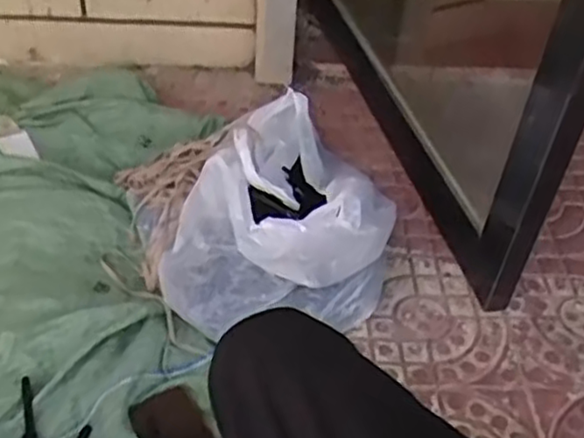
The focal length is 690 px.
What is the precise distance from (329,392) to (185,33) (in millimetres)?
1084

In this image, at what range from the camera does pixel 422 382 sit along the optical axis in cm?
97.6

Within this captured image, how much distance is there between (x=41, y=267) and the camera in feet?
3.42

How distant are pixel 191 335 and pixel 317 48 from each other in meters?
0.77

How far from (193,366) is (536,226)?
0.51 m

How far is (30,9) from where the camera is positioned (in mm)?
1360

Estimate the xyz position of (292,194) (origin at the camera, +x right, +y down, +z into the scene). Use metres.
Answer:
(0.000, -0.036, 1.028)

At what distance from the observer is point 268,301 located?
0.94 metres

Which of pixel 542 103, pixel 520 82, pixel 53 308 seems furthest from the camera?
pixel 520 82

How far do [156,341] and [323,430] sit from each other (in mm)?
569

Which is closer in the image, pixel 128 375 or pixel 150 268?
pixel 128 375

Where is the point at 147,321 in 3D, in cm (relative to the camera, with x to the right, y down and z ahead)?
(-20.3, 14.5, 96.7)

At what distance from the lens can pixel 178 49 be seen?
1.45m

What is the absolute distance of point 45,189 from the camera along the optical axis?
1.08 meters

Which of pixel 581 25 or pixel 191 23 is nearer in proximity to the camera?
pixel 581 25

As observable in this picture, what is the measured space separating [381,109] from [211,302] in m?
0.55

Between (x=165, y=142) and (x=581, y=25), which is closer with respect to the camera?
(x=581, y=25)

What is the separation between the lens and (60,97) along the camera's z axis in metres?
1.28

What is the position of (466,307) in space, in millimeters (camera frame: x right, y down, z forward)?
(272, 138, 1083)

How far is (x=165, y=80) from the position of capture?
1.46 meters

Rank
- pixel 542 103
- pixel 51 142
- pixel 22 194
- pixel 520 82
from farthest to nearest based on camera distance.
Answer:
pixel 520 82 > pixel 51 142 > pixel 22 194 > pixel 542 103

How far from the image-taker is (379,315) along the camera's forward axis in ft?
3.48

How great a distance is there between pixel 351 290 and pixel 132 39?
765mm
